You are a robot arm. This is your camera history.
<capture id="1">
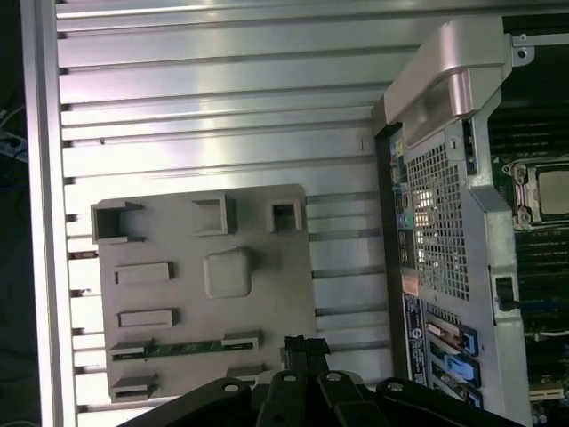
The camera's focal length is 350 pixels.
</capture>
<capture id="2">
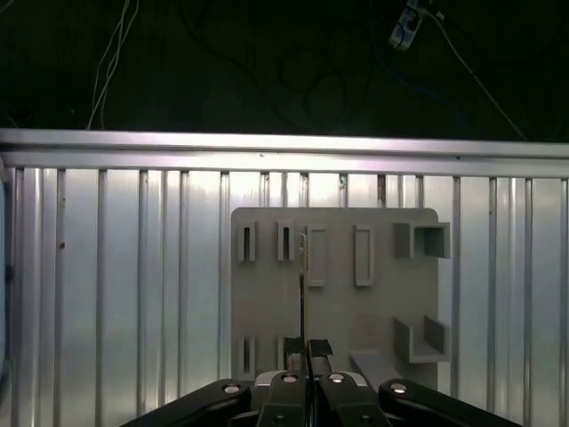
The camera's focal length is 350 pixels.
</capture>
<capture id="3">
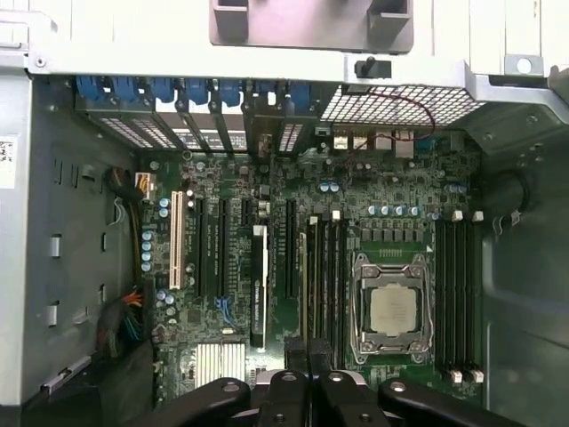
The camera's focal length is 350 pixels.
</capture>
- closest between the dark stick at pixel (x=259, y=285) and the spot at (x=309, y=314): The dark stick at pixel (x=259, y=285).
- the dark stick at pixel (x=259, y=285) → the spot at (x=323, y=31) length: 10.3 in.
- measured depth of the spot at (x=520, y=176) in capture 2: 14.5 in.
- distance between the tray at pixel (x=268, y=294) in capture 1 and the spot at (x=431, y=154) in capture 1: 8.1 in.
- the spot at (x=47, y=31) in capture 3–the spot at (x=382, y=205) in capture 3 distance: 11.2 in.
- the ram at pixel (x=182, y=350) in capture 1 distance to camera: 13.8 in.
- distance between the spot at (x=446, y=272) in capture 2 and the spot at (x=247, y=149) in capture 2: 9.4 in.
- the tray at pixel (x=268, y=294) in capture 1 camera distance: 14.4 in.
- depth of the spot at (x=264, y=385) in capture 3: 4.3 in.
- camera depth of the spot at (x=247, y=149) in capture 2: 13.9 in.
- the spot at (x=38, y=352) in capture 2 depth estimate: 13.4 in.
